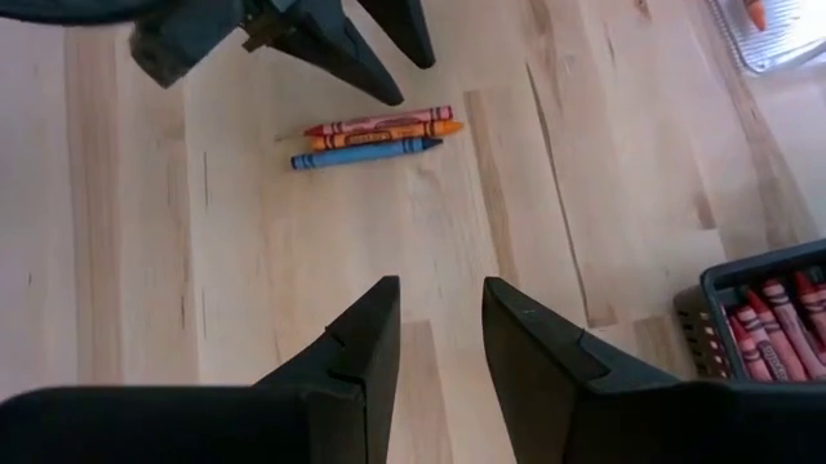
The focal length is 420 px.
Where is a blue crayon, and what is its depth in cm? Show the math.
Location: (359, 154)
Edge pixels: (290, 163), (441, 142)
Apparent size = √((441 - 290)² + (163 - 142)²) = 152 px
Real size ≈ 9.1 cm
Depth = focal length × real size / apparent size = 420 × 9.1 / 152 = 25.1 cm
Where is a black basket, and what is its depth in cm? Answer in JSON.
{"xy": [701, 302], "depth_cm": 19.7}
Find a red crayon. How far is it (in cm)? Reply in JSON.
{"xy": [781, 343], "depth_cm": 21.9}
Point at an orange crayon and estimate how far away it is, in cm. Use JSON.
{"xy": [436, 128], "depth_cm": 25.4}
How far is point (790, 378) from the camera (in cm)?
21.7
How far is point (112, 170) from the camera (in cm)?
26.1
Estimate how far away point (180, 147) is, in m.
0.26
